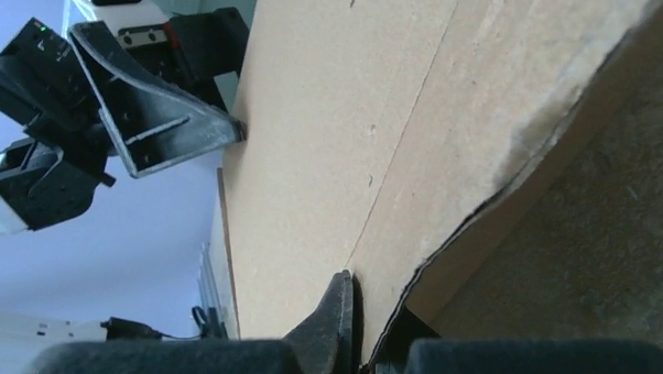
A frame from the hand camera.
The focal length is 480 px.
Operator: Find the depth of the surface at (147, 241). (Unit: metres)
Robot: approximately 0.877 m
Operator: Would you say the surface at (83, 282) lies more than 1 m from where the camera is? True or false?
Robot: false
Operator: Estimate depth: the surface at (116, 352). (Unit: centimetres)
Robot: approximately 3.6 cm
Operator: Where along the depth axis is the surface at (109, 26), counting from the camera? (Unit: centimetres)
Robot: approximately 33.2 cm
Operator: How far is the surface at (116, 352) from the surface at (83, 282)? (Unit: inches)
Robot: approximately 37.0 in
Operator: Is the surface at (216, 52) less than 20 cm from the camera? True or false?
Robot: false
